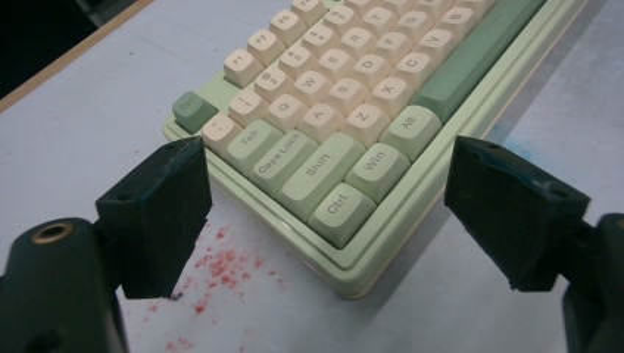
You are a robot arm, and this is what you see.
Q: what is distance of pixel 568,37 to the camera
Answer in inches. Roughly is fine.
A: 7 inches.
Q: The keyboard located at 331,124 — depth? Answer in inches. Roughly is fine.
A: 6 inches.
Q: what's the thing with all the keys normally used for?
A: typing on a computer
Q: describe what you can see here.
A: a pale green and cream keyboard sits at an angle on a whitish surface, with its ctrl key corner nearest the camera. two dark gripper fingers reach in from the left and right. there are some red specks on the surface near the keyboard and a brownish edge at the upper left.
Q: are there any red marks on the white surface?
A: yes, there's a patch of red specks on it.
